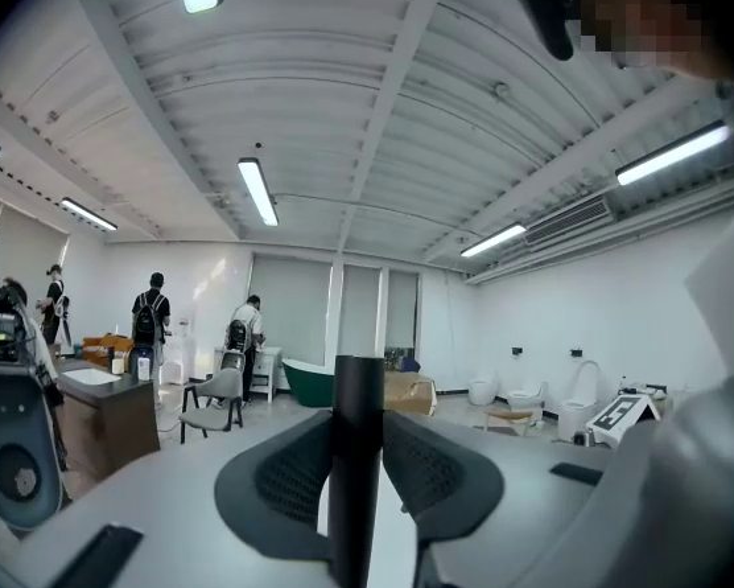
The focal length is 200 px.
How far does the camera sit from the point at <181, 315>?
That's 287.4 cm.
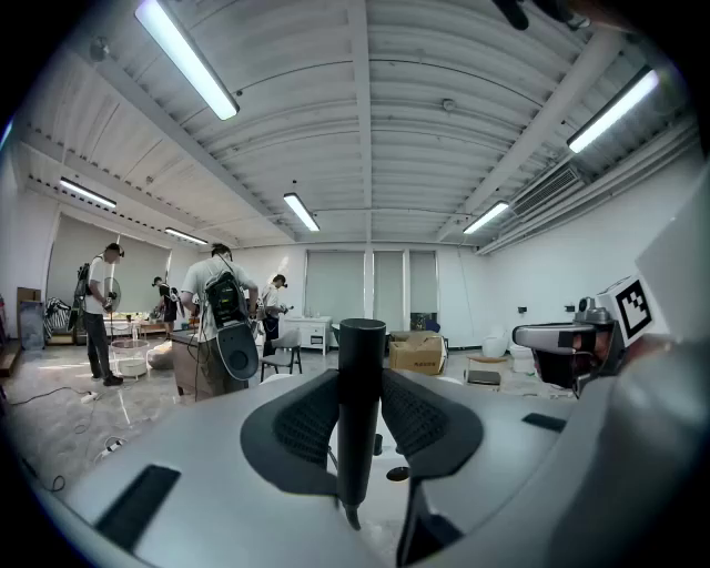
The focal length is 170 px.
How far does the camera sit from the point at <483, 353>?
That's 326.5 cm.
